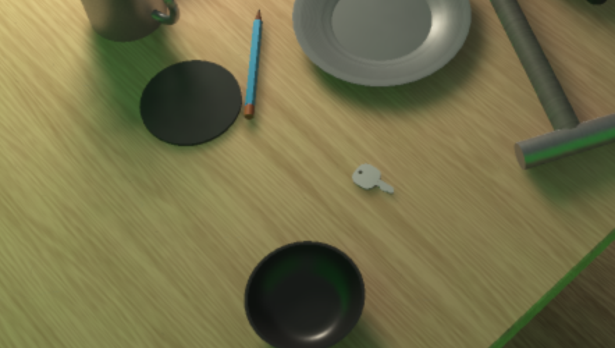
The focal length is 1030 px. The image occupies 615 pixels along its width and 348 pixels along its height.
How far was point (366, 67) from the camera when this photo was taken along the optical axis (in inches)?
40.01

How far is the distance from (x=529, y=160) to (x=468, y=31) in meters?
0.163

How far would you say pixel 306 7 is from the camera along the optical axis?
105.7 centimetres

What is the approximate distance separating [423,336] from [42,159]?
0.402 meters

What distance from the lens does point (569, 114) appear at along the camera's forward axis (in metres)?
0.951

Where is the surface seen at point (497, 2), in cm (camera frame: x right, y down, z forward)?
(19.2, -17.5, 103.0)

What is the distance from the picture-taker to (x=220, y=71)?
1.037 metres

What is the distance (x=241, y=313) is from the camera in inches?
35.76

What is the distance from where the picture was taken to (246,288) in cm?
88.9

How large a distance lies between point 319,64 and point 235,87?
8.5 cm

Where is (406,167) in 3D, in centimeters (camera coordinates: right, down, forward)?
(9.4, -0.6, 96.7)

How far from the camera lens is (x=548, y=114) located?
0.964 meters

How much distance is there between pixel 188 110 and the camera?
40.01 inches

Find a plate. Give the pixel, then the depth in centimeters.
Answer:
[381,16], 105.5 centimeters
